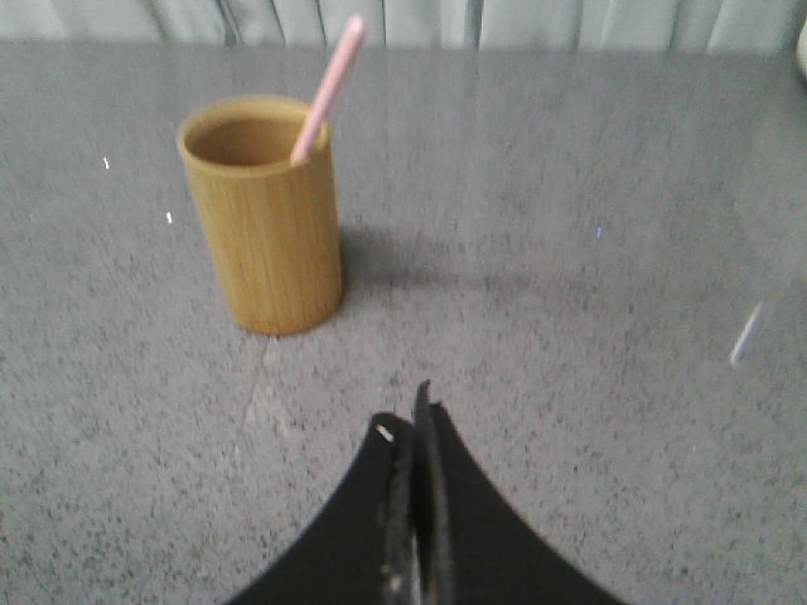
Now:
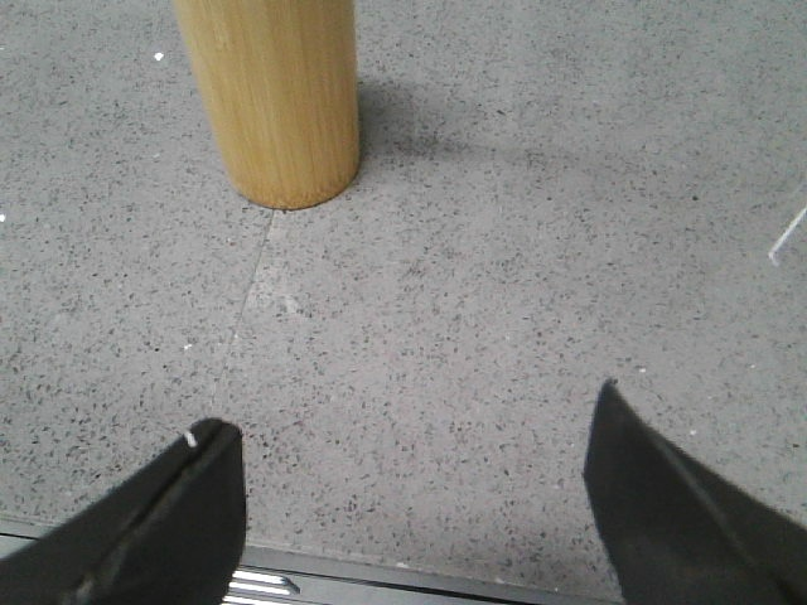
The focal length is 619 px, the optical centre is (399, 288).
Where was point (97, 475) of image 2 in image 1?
[112, 583]
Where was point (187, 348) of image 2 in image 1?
[193, 463]
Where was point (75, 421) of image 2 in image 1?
[91, 534]
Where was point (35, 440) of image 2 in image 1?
[55, 554]
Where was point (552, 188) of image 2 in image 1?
[509, 305]
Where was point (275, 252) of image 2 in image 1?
[271, 373]
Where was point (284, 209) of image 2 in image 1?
[277, 336]
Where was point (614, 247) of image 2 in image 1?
[565, 352]
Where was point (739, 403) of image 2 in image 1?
[686, 481]
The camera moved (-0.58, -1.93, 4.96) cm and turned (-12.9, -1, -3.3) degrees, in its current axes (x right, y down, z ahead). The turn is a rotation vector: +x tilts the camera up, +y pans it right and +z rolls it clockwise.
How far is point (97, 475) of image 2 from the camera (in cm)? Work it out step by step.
Same point in image 1: (112, 583)
Lens distortion: small
Without the rotation = (112, 583) rotated by (12.9, 1, 3.3) degrees = (134, 410)
Parallax in y = 410 - 475 = -65 px
Pixels from centre = 410 - 288 = 122 px
Depth = (focal length · move down - pixels from centre · move ahead) / parallax = (619 · (-1.93) - 122 · 4.96) / (-65) = (-1194.67 - 605.12) / (-65) = -1799.79 / (-65) = 27.7 cm
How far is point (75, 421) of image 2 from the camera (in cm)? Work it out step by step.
Same point in image 1: (91, 534)
Lens distortion: small
Without the rotation = (91, 534) rotated by (12.9, 1, 3.3) degrees = (112, 366)
Parallax in y = 366 - 421 = -55 px
Pixels from centre = 366 - 288 = 78 px
Depth = (focal length · move down - pixels from centre · move ahead) / parallax = (619 · (-1.93) - 78 · 4.96) / (-55) = (-1194.67 - 386.88) / (-55) = -1581.55 / (-55) = 28.8 cm
